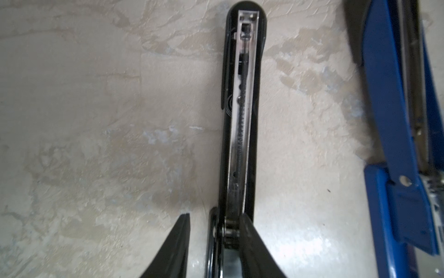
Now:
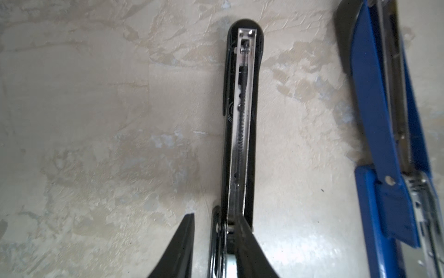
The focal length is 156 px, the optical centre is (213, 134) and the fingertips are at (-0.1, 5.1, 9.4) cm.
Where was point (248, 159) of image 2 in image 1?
[248, 157]
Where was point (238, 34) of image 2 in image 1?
[238, 17]
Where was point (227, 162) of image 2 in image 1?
[225, 160]
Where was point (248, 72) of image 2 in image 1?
[250, 60]
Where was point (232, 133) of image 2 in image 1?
[231, 128]
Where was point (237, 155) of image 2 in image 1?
[236, 153]
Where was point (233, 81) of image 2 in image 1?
[232, 71]
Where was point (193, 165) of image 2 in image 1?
[189, 163]
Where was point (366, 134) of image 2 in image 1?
[377, 130]
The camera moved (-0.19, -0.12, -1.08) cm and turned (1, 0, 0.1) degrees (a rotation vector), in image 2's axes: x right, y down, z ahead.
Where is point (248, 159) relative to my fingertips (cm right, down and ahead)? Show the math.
Match in image 1: (248, 157)
Lens distortion: small
Without the rotation = (248, 157) rotated by (-1, 0, -0.1) degrees = (248, 160)
Disparity in y = 160 - 159 = 1 px, too small to triangulate
Depth: about 11.6 cm
Right of the camera = (x - centre x) * depth / focal length = (248 - 213) * 11.6 / 156 = 2.6 cm
Down from the camera = (y - centre y) * depth / focal length = (159 - 134) * 11.6 / 156 = 1.9 cm
Offset = (right, down, depth) - fingertips = (2.6, 1.9, 11.6) - (-0.1, 5.1, 9.4) = (2.7, -3.2, 2.2) cm
Between the fingers? no
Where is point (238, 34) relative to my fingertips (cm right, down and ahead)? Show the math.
Match in image 1: (238, 17)
Lens distortion: small
Without the rotation = (238, 17) rotated by (-1, 0, -0.1) degrees = (237, 21)
Disparity in y = 21 - 34 = -13 px
Pixels from centre = 21 - 134 = -113 px
Depth = (focal length * move down - pixels from centre * move ahead) / disparity = (156 * (-0.12) - (-113) * (-1.08)) / (-13) = (-18.72 - 122.04) / (-13) = -140.76 / (-13) = 10.8 cm
Right of the camera: about 1.8 cm
Down from the camera: about -6.5 cm
Offset = (right, down, depth) - fingertips = (1.8, -6.5, 10.8) - (-0.1, 5.1, 9.4) = (1.9, -11.6, 1.4) cm
Between the fingers? no
